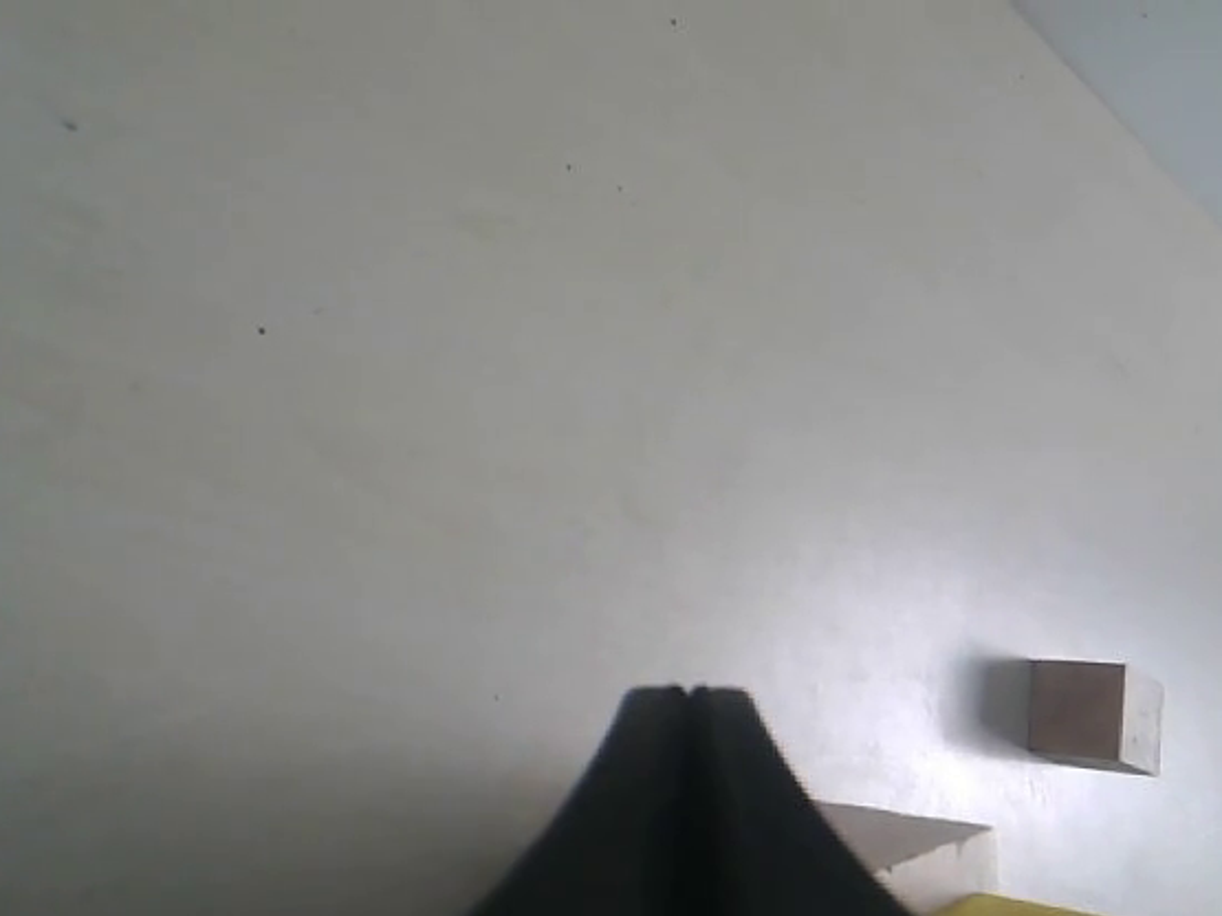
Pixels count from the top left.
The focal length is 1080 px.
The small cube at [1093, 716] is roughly 5.4 centimeters across.
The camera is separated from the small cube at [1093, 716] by 44.2 centimeters.
